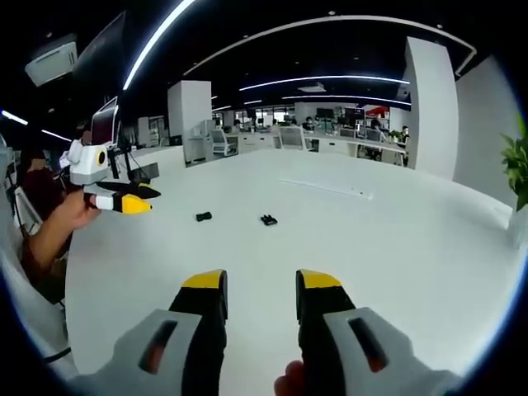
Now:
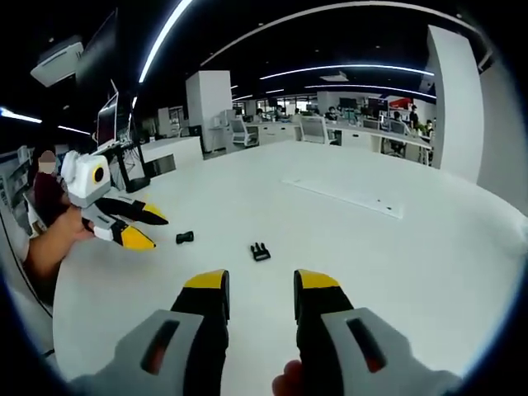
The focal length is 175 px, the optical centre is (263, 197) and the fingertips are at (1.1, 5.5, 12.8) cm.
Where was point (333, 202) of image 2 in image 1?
[318, 191]
